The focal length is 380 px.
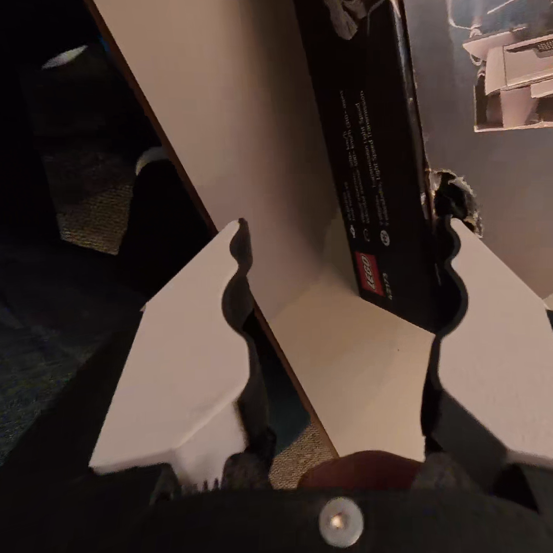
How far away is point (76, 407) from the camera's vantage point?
76mm

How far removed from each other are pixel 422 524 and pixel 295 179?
0.15m

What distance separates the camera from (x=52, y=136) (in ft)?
2.50

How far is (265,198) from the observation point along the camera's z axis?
17.4cm

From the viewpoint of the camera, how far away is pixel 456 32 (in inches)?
4.31

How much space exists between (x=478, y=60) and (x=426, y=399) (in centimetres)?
11.1

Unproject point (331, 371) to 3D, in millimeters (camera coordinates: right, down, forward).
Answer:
(31, 48, 199)

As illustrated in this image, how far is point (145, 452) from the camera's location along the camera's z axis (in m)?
0.07

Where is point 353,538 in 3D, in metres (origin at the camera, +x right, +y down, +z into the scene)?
(0.011, 0.033, 0.050)

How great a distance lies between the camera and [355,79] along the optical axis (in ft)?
0.43

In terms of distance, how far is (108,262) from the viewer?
29.4cm

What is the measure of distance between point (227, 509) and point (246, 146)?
0.470 ft

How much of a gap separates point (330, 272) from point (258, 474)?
0.446ft

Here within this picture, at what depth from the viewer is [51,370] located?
0.23m

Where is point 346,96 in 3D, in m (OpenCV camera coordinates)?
(0.029, -0.070, 0.142)

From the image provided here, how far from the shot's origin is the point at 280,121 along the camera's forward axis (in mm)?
169
